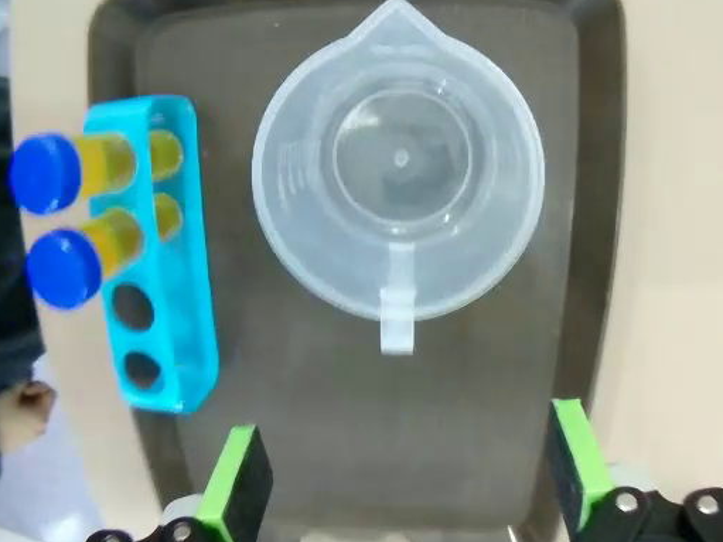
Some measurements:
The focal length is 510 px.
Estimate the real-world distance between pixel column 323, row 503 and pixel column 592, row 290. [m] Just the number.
0.235

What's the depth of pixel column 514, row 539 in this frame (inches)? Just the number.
13.1

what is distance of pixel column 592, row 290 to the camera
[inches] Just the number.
10.3

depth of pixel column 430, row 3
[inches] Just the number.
9.6

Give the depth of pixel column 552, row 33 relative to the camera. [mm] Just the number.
242

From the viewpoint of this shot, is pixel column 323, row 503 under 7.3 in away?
nope

